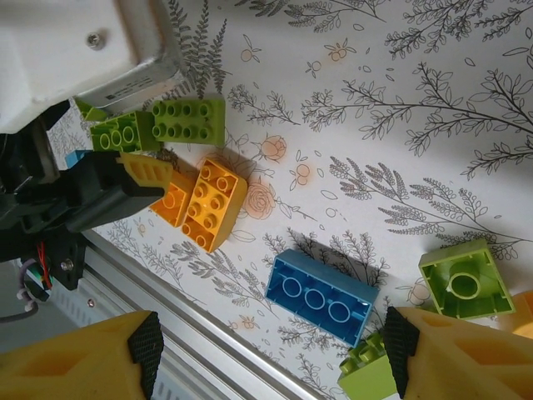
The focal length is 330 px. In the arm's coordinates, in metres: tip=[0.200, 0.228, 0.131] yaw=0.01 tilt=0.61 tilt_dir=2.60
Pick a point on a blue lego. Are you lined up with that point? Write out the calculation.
Blue lego: pixel (320, 296)
Spot straight below the gripper: (372, 235)
Error right in the image ~ -0.026 m
Error up in the image ~ -0.038 m
Image right, in the arm's axes = (cos(yaw), sin(yaw)) = (cos(0.01), sin(0.01)) = (1.000, 0.010)
Image up, in the arm's axes = (-sin(yaw), cos(yaw)) = (-0.010, 1.000)
Move = error right * image right + error up * image up = -0.026 * (1.000, 0.010) + (-0.038) * (-0.010, 1.000) = (-0.026, -0.038) m
Target = tip + move = (0.200, 0.228) + (-0.026, -0.038) = (0.174, 0.190) m
Distance to move = sqrt((-0.026)**2 + (-0.038)**2) = 0.046 m
Lined up (within 0.02 m)? 0.046 >= 0.02, so no
